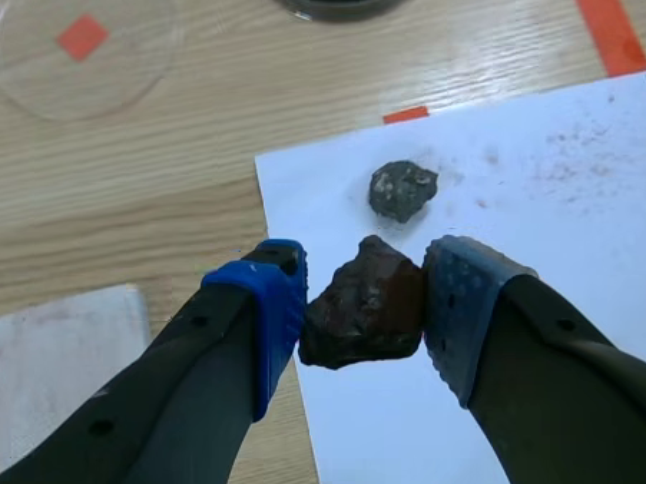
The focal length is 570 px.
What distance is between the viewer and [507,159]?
24.1 cm

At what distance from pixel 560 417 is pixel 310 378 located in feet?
0.454

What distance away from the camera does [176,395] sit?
0.077m

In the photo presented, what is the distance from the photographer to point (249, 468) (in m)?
0.206

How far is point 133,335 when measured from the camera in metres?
0.210

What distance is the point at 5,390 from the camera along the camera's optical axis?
204 mm

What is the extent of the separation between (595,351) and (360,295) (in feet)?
0.183

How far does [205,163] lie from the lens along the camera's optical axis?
0.805ft

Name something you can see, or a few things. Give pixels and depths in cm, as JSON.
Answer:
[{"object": "white streak plate", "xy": [68, 367], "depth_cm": 20.6}, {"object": "lumpy reddish-brown mineral", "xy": [365, 305], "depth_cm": 12.9}]

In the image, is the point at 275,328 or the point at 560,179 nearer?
the point at 275,328

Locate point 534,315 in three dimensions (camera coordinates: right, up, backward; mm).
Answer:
(35, -12, -93)

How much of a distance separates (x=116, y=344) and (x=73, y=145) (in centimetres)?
9.8

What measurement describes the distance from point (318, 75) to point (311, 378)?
0.442 ft

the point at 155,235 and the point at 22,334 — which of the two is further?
the point at 155,235

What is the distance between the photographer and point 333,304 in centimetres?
13.3

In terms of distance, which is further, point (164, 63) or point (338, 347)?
point (164, 63)

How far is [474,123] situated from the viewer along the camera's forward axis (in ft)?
0.810

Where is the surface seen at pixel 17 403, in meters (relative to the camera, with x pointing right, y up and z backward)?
(-0.112, -0.059, -0.202)
